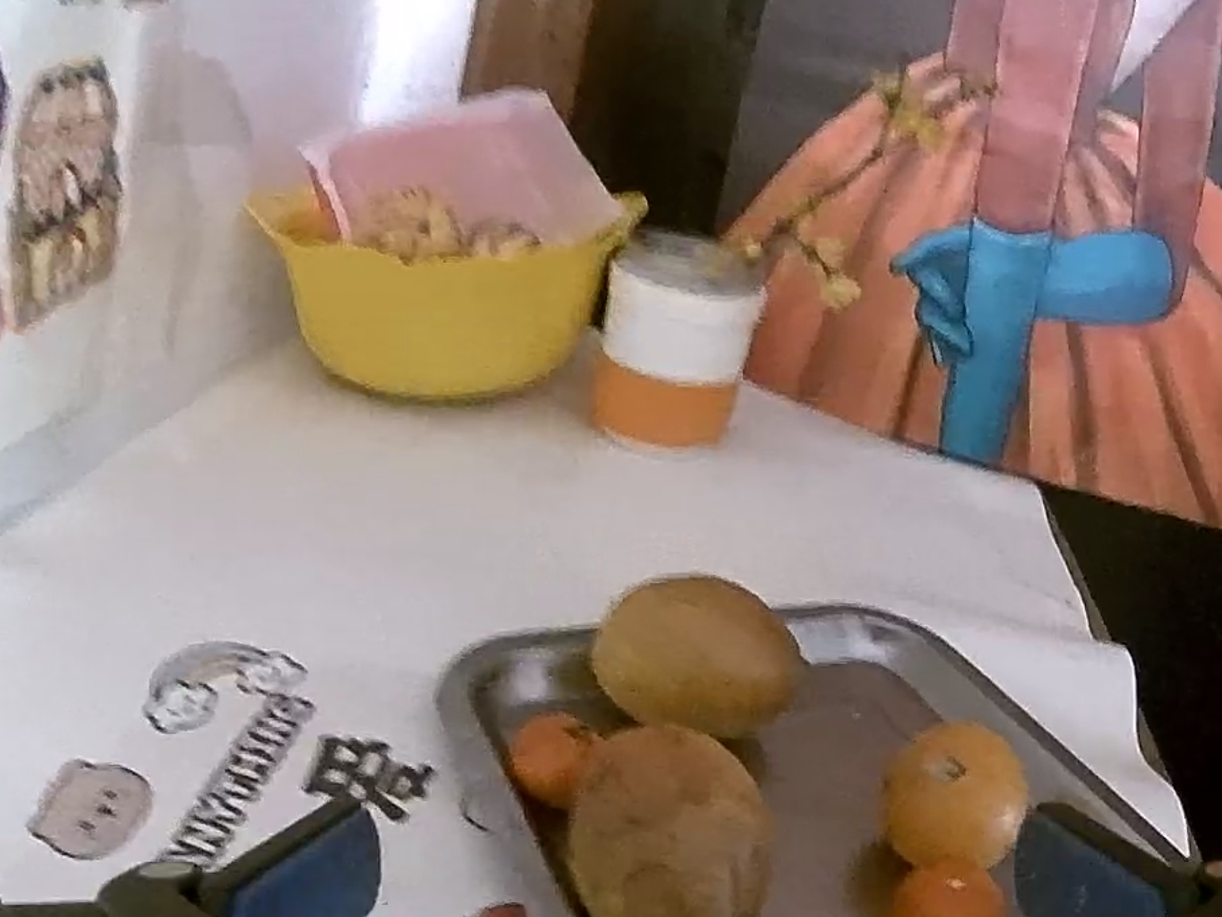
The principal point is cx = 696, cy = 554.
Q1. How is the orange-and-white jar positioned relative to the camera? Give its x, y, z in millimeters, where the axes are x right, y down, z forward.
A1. (-5, -136, 490)

